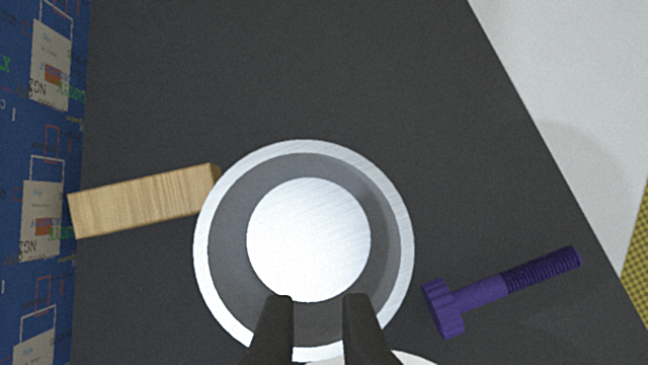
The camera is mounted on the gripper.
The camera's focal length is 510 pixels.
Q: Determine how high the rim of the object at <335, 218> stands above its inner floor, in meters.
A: 0.048
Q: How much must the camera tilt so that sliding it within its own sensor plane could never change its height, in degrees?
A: 2
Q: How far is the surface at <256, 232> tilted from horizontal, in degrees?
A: 0
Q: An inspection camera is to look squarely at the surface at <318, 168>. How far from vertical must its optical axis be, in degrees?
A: 78
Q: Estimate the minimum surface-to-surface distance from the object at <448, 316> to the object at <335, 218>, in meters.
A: 0.017
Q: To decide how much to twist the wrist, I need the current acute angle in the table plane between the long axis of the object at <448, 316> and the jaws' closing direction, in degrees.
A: 21
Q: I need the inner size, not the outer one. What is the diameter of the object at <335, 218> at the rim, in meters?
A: 0.066
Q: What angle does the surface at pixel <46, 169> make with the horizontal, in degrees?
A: 90
